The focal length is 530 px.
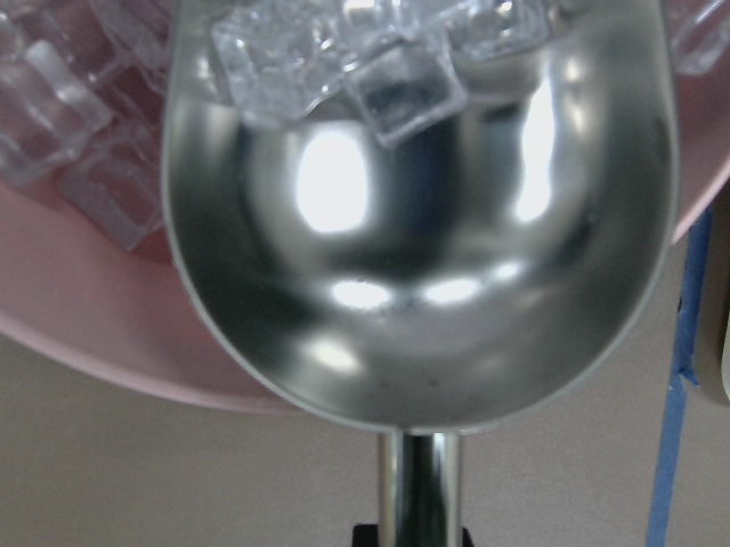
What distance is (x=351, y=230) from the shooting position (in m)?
0.119

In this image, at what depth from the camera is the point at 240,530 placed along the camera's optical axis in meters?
0.221

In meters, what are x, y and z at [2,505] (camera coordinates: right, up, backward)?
(-0.143, -0.092, -0.206)

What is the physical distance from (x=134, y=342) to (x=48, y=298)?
19 mm

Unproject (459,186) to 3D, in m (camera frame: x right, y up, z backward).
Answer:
(0.021, 0.019, -0.119)

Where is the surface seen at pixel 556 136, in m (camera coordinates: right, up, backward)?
(0.042, 0.030, -0.116)

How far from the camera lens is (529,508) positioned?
23.8cm

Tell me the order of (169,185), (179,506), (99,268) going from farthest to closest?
(179,506) → (99,268) → (169,185)

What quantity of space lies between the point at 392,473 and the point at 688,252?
6.95 inches

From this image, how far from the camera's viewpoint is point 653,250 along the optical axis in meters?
0.107

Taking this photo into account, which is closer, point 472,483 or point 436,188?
point 436,188

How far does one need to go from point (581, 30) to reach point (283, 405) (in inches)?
4.02

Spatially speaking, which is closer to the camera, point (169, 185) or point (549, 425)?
point (169, 185)

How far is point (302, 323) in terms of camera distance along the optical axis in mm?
112

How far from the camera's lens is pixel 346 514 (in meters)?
0.226

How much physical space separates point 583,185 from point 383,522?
0.275ft

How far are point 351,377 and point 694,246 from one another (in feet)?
0.588

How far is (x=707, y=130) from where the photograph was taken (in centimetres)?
11.8

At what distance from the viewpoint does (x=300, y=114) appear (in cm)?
11.6

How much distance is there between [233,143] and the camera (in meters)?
0.111

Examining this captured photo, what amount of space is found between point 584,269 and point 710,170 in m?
0.038

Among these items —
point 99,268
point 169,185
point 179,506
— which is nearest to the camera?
point 169,185
